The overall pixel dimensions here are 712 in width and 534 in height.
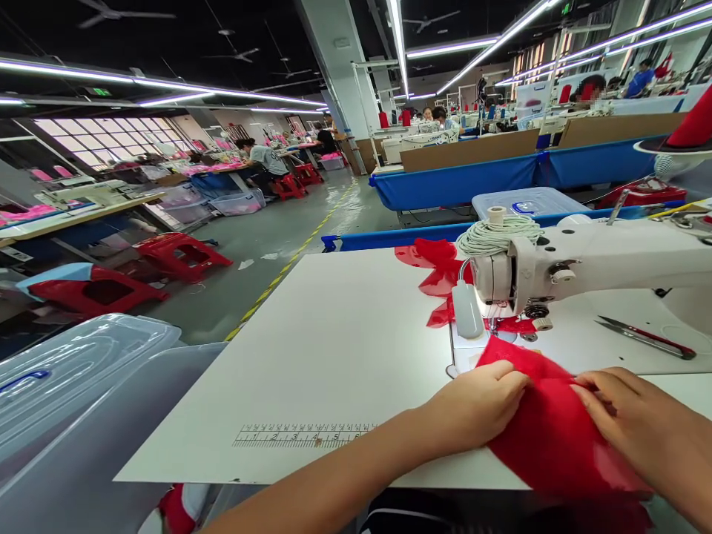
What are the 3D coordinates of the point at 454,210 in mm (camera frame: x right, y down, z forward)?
(878, -678, 1968)

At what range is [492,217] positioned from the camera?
0.19 m

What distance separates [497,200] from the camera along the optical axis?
1.07 m

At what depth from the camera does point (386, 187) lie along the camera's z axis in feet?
5.16

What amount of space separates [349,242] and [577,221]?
0.67 meters

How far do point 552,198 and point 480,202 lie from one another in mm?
335

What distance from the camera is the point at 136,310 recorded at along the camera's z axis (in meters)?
2.52

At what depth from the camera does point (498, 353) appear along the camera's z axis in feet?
0.96

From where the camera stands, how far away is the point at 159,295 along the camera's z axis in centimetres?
278.4

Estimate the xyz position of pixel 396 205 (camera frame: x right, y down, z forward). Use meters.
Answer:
(0.324, -0.652, 1.863)

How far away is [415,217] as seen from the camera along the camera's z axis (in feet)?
6.92

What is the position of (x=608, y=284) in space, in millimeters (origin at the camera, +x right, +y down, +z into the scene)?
(235, 22, 168)

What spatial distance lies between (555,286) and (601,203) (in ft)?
9.29

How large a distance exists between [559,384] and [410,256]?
0.43 m

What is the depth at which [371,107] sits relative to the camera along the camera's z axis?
176.93 inches

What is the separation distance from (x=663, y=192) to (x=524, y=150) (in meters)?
1.02

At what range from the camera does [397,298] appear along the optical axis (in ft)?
1.50

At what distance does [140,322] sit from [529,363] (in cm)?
109.0
